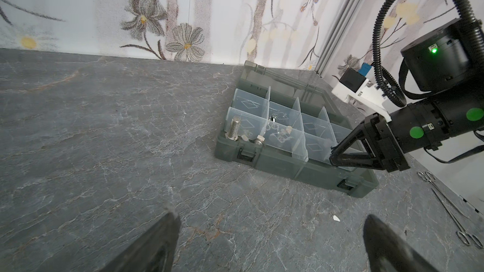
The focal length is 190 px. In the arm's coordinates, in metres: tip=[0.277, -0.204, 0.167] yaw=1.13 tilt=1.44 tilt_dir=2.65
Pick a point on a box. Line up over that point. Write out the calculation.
Box: pixel (274, 164)
Going straight down, the gripper lands: below the image
Gap right in the image ≈ 0.056 m
Gap up in the image ≈ 0.155 m
Image right, in the arm's axes = (cos(yaw), sin(yaw)) = (cos(1.13), sin(1.13)) = (0.427, 0.904)
Image up, in the arm's axes = (-sin(yaw), cos(yaw)) = (-0.904, 0.427)
Move = gap right × image right + gap up × image up = 0.056 × (0.427, 0.904) + 0.155 × (-0.904, 0.427) = (-0.116, 0.117) m
Target = tip + move = (0.277, -0.204) + (-0.116, 0.117) = (0.161, -0.087) m
Length of the move = √((-0.116)² + 0.117²) = 0.165 m
Lined up to begin with (within 0.02 m)? 0.165 ≥ 0.02, so no
